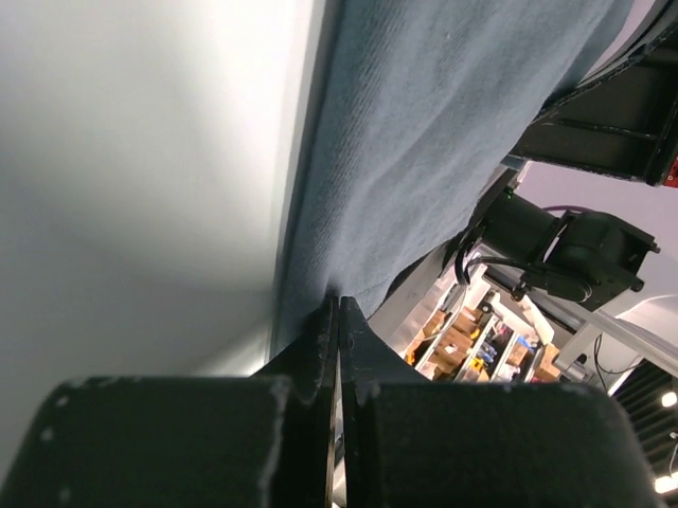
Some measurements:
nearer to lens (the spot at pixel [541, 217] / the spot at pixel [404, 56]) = spot at pixel [404, 56]
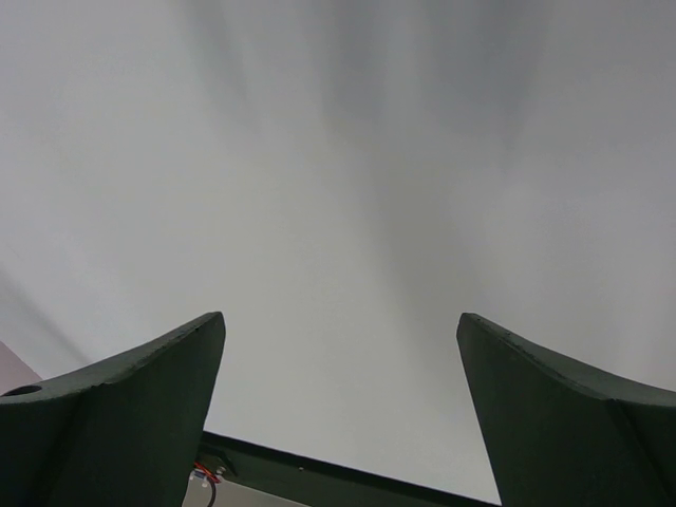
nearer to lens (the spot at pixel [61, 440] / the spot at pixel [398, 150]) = spot at pixel [61, 440]
